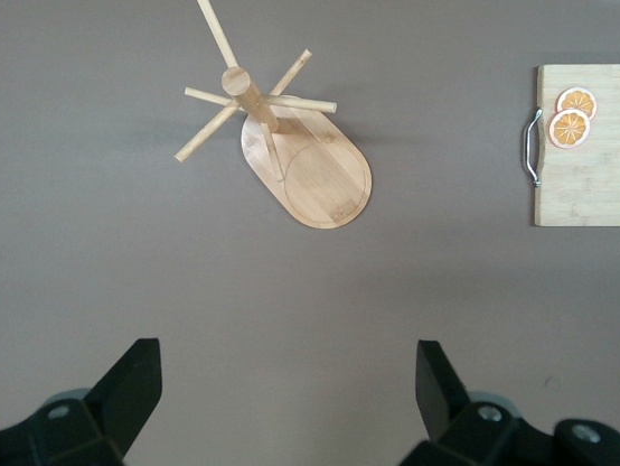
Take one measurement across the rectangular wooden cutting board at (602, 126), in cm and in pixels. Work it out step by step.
Actual size ≈ 23.6 cm
Opposite edges: (602, 65), (602, 225)
Size in pixels = 225 − 65 = 160 px
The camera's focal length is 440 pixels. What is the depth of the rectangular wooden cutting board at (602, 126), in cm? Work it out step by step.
Depth = focal length × actual size ÷ size in pixels = 440 × 23.6 ÷ 160 = 64.9 cm
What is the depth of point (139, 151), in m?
0.65
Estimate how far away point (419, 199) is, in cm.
65.5
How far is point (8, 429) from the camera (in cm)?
10.9
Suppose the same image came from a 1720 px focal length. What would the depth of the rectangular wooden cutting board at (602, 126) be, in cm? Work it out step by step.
Depth = focal length × actual size ÷ size in pixels = 1720 × 23.6 ÷ 160 = 253.7 cm
